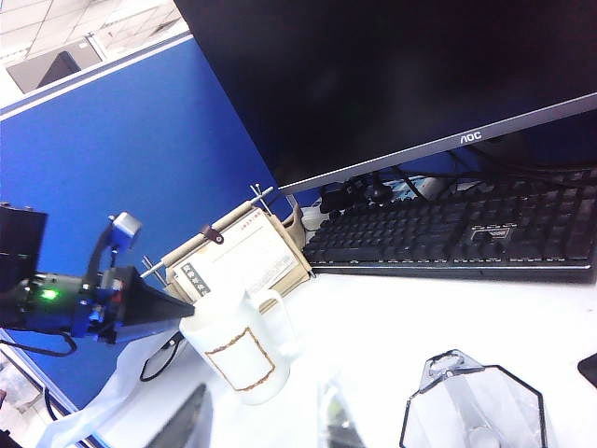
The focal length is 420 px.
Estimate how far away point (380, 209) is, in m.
0.68
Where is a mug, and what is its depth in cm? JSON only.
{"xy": [235, 343], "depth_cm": 45.5}
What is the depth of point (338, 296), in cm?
60.6
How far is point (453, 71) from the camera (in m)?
0.46
